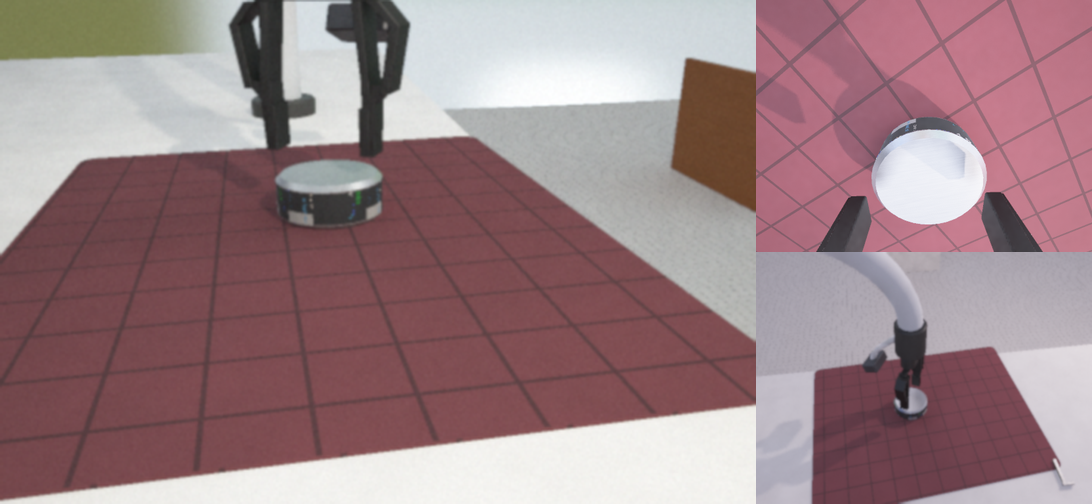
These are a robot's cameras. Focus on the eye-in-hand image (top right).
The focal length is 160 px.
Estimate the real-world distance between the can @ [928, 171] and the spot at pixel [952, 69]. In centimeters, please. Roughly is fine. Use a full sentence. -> A straight line from the can @ [928, 171] to the spot at pixel [952, 69] would be 8 centimeters long.
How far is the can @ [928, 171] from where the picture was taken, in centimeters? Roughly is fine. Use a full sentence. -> The can @ [928, 171] sits 11 centimeters from the camera.
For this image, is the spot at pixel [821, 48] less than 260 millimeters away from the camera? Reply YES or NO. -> YES.
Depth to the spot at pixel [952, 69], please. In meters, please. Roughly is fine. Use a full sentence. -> Along the camera's viewing axis, the spot at pixel [952, 69] is 0.12 meters out.
